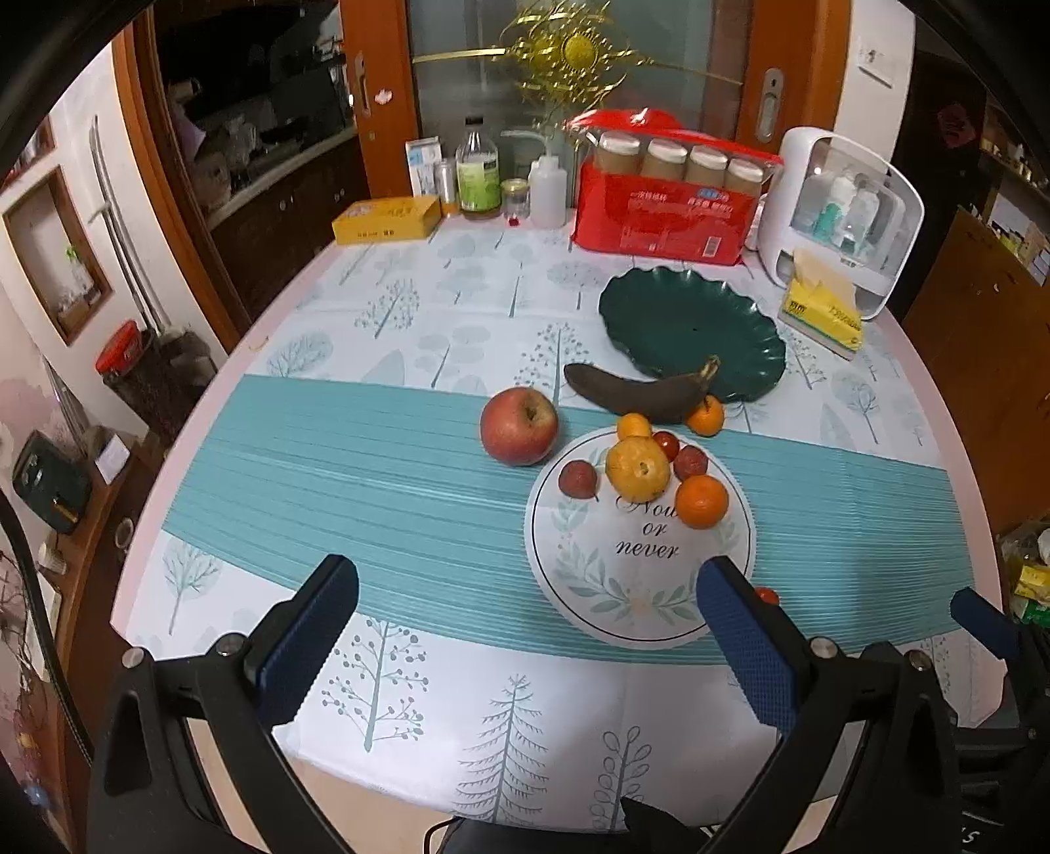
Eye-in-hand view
Prompt: What camera-frame translation would place the empty green plate located at <690, 322> exactly where the dark banana located at <634, 395> is (left/right, up/down, forward/back)? Report lengths in cm. Round it.
Response: Left by 11cm / down by 11cm / back by 12cm.

Prompt: Depth from the camera, the dark banana as reference: is the yellow box located at <386, 221> closer or farther?
Response: Farther.

Prompt: In the wrist camera's frame, what's the left/right, up/down and forward/back translation from the red apple located at <519, 426> to the yellow pear located at <638, 468>? Report lengths in cm. Round it.
Response: Right by 9cm / down by 3cm / back by 2cm.

